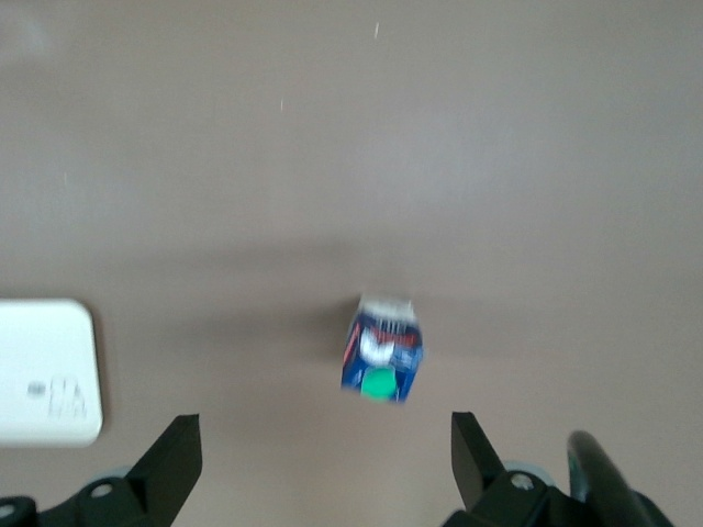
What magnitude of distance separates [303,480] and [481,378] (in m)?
0.32

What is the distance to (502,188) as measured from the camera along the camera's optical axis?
22.65 inches

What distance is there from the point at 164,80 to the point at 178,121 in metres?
0.06

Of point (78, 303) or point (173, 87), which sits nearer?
point (173, 87)

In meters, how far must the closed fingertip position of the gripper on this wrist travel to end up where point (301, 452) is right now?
0.54

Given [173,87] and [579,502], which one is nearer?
[579,502]

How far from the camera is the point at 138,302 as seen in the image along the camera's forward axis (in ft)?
2.04

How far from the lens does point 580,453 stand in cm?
15.2

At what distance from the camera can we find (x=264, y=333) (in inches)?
24.48

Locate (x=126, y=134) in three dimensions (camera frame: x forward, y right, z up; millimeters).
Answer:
(587, -316, 182)

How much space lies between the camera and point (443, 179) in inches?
22.72

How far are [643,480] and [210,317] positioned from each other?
68.9 centimetres

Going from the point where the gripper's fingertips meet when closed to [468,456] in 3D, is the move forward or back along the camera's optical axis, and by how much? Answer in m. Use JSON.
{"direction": "back", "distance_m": 0.039}

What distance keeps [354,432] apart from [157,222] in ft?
1.38

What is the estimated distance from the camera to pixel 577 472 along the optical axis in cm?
14.5

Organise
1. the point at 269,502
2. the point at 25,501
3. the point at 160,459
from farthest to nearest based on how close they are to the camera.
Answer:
the point at 269,502
the point at 160,459
the point at 25,501

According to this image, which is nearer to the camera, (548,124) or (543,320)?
(548,124)

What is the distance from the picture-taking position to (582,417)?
62.0 centimetres

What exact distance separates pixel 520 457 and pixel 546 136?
1.528 feet

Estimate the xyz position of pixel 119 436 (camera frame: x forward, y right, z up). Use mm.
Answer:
(657, -367, -267)

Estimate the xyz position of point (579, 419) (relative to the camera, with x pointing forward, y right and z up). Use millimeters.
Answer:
(621, 332, -228)

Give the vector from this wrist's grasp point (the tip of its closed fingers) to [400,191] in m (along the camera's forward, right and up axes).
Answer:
(0.418, 0.074, 0.161)

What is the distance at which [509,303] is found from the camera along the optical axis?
1.966ft

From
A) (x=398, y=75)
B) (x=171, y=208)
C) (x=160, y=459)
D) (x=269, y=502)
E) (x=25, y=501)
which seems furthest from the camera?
(x=269, y=502)

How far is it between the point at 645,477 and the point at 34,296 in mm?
951

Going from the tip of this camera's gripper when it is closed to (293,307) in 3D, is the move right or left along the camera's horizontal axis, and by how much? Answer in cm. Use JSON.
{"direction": "left", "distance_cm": 7.6}

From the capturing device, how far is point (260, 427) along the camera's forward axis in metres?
0.65
